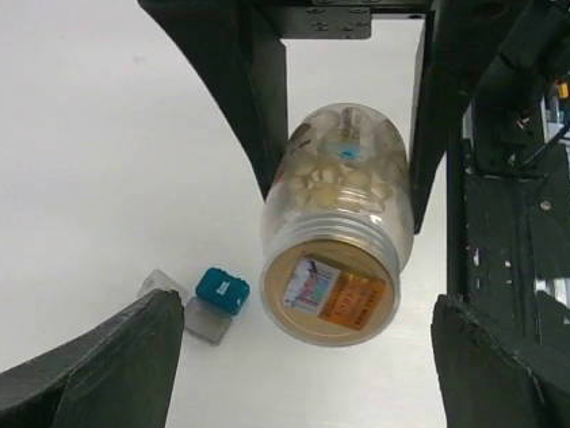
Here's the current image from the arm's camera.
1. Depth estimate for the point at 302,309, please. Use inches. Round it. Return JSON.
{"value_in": 6}
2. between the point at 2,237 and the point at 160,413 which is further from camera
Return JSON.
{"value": "point at 2,237"}
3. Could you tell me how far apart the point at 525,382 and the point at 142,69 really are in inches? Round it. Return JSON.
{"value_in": 22}
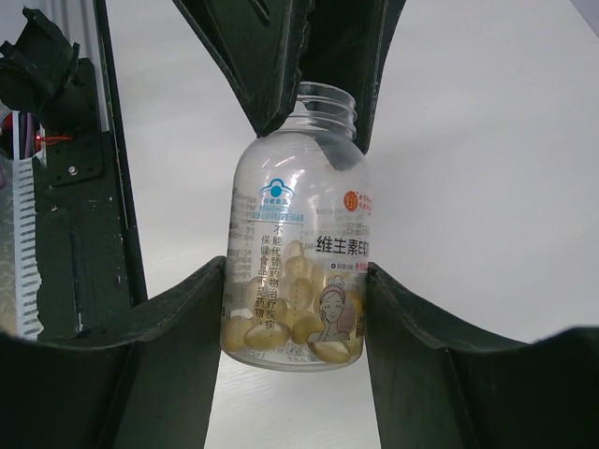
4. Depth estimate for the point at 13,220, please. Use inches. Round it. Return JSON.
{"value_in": 18}
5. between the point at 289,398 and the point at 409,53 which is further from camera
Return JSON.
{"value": "point at 409,53"}
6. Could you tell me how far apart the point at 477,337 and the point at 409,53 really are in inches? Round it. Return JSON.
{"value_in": 22}
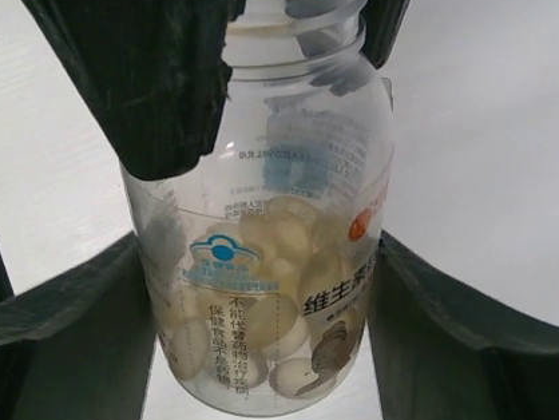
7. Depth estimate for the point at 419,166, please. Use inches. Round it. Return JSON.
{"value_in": 13}
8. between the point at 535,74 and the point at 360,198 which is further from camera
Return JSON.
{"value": "point at 535,74"}
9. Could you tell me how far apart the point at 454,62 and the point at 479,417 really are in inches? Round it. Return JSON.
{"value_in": 12}
